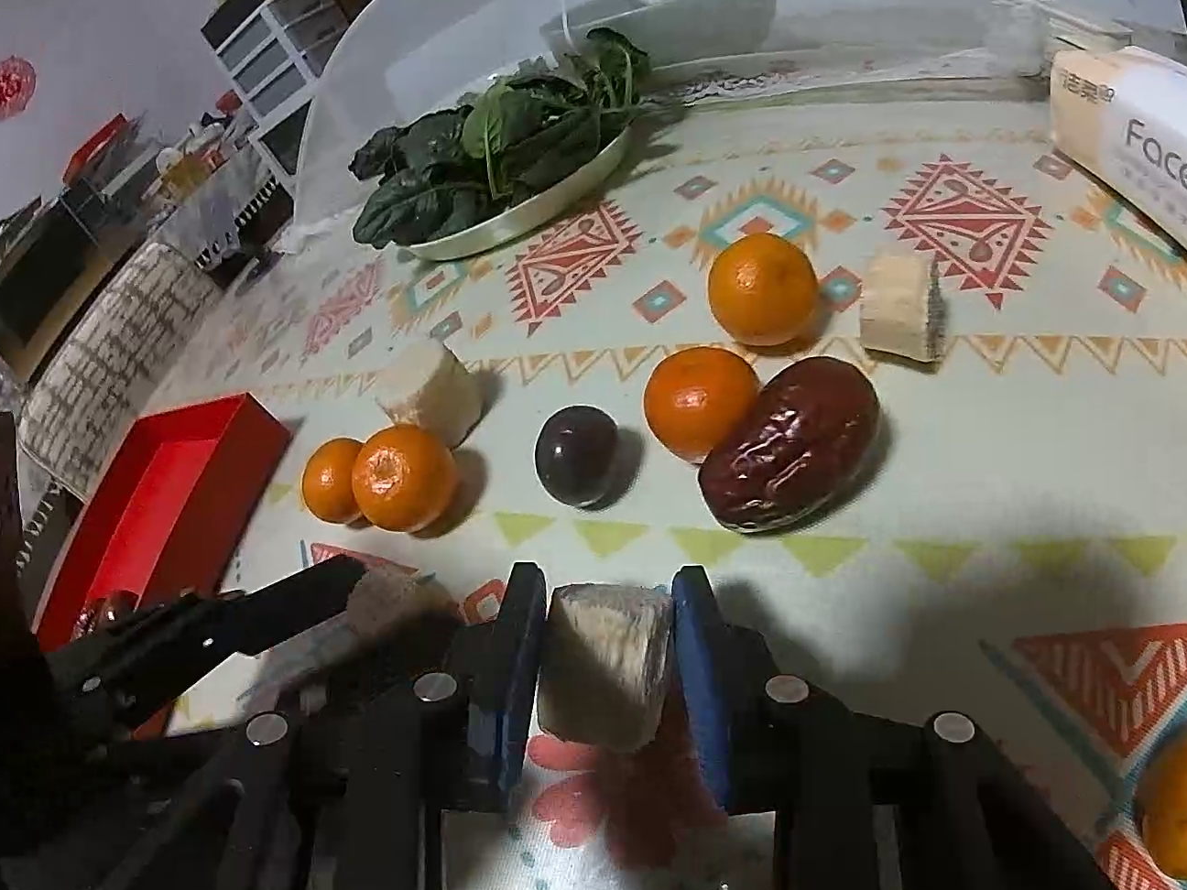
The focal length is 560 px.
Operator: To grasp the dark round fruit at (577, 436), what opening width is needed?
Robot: 2.3 centimetres
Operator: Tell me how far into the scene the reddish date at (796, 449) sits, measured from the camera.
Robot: 12.3 centimetres
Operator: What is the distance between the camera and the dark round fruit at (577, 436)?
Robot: 15.6 centimetres
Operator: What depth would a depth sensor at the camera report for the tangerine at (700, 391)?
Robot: 14.4 centimetres
